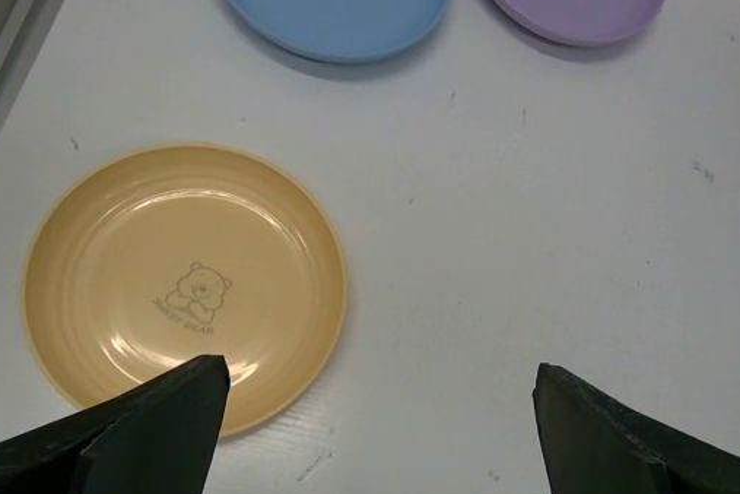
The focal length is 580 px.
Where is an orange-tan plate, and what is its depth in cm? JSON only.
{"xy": [184, 252], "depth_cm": 38.7}
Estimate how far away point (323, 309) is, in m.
0.392
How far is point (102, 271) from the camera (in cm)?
37.0
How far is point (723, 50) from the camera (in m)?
0.557
